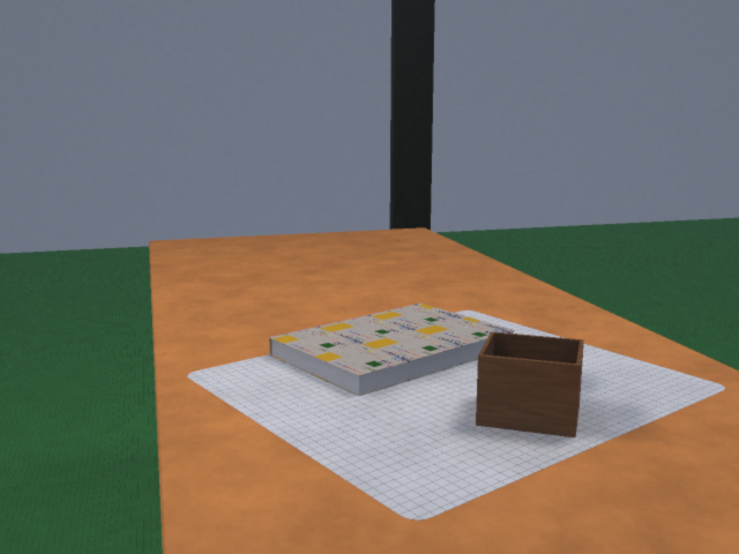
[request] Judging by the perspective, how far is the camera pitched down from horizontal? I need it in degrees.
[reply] roughly 13 deg
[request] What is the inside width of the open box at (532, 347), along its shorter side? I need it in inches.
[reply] roughly 2.8in
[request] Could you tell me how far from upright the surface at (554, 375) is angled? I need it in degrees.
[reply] roughly 0 deg
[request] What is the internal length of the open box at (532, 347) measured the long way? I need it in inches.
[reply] roughly 3.2in
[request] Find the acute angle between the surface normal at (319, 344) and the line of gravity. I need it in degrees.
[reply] roughly 0 deg
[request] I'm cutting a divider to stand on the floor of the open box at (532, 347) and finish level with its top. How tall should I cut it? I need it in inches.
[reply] roughly 2.5in
